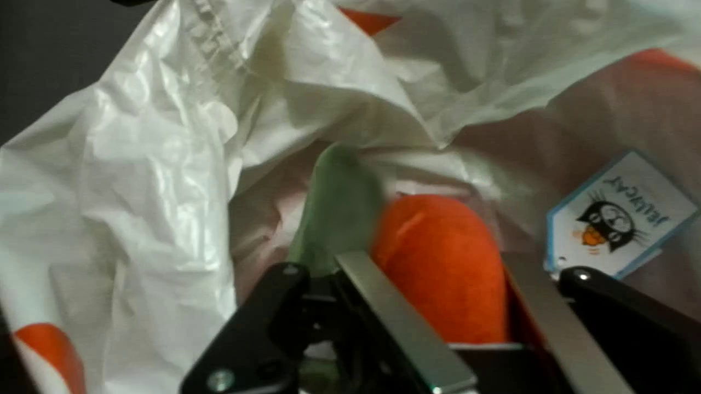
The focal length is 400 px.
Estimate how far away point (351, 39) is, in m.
0.188
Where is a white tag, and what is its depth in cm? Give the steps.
Position in the image: (619, 213)
Endpoints: (582, 185), (643, 264)
Span in the image = √((643 - 582)² + (264 - 185)²) = 100 px
Actual span ≈ 3.7 cm
Depth = focal length · actual span / span in the image = 400 · 3.7 / 100 = 14.8 cm
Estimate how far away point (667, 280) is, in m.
0.154
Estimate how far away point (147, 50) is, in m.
0.174
